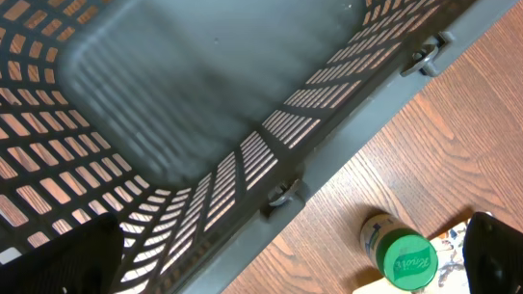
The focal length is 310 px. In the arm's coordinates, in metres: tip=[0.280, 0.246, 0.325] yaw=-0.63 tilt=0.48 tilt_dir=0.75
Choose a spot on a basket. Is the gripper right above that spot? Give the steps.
Basket: pixel (143, 46)
Spot straight below the gripper: (252, 150)
Offset right in the picture ≈ -0.136 m
Offset up in the picture ≈ 0.129 m
Picture right, in the arm's axes = (cos(yaw), sin(yaw)) = (cos(-0.63), sin(-0.63)) = (0.808, -0.589)
Picture up, in the arm's axes = (-sin(yaw), cos(yaw)) = (0.589, 0.808)
Move = offset right × picture right + offset up × picture up = -0.136 × (0.808, -0.589) + 0.129 × (0.589, 0.808) = (-0.034, 0.184) m
Target = tip + move = (0.280, 0.246) + (-0.034, 0.184) = (0.246, 0.430) m
Distance to move = √((-0.034)² + 0.184²) = 0.187 m
Lined up (within 0.02 m)? 0.187 ≥ 0.02, so no
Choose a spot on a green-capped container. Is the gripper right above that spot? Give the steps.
Green-capped container: pixel (401, 251)
Spot straight below the gripper: (252, 150)
Offset right in the picture ≈ 0.170 m
Offset up in the picture ≈ -0.110 m
Picture right, in the arm's axes = (cos(yaw), sin(yaw)) = (cos(-0.63), sin(-0.63)) = (0.808, -0.589)
Picture up, in the arm's axes = (-sin(yaw), cos(yaw)) = (0.589, 0.808)
Move = offset right × picture right + offset up × picture up = 0.170 × (0.808, -0.589) + (-0.110) × (0.589, 0.808) = (0.073, -0.189) m
Target = tip + move = (0.280, 0.246) + (0.073, -0.189) = (0.353, 0.057) m
Distance to move = √(0.073² + (-0.189)²) = 0.203 m
Lined up (within 0.02 m)? 0.203 ≥ 0.02, so no
